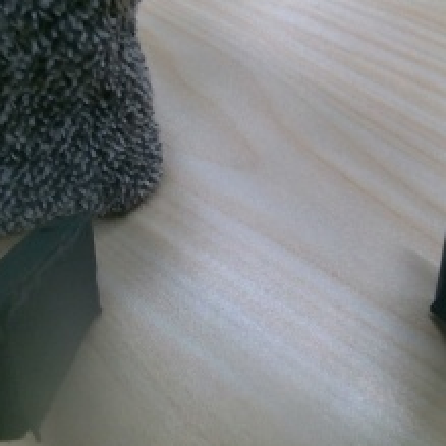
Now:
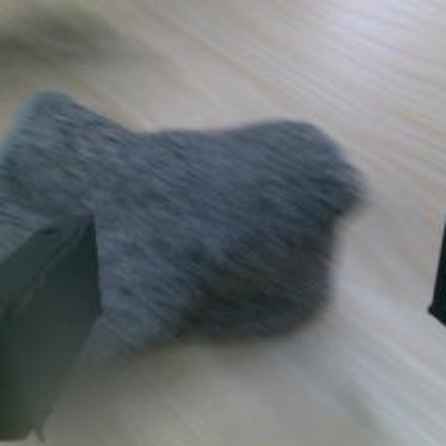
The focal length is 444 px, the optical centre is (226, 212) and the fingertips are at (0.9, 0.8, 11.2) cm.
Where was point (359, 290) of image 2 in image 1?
[202, 164]
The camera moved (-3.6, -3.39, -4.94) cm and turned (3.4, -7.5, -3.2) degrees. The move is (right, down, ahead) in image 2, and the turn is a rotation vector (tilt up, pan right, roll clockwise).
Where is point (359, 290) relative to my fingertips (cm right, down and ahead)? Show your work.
In image 1: (202, 164)
Lens distortion: small
With the camera's turn undone = (202, 164) rotated by (-3.4, 7.5, 3.2) degrees = (262, 191)
Parallax in y = 191 - 290 = -99 px
Pixels from centre = 191 - 212 = -21 px
Depth = (focal length * move down - pixels from centre * move ahead) / parallax = (444 * (-3.39) - (-21) * (-4.94)) / (-99) = (-1505.16 - 103.74) / (-99) = -1608.9 / (-99) = 16.3 cm
Right of the camera = (x - centre x) * depth / focal length = (359 - 226) * 16.3 / 444 = 4.9 cm
Down from the camera = (y - centre y) * depth / focal length = (290 - 212) * 16.3 / 444 = 2.9 cm
From the fingertips = (right, down, depth) - fingertips = (4.9, 2.9, 16.3) - (0.9, 0.8, 11.2) = (4.0, 2.1, 5.1) cm
Between the fingers? no
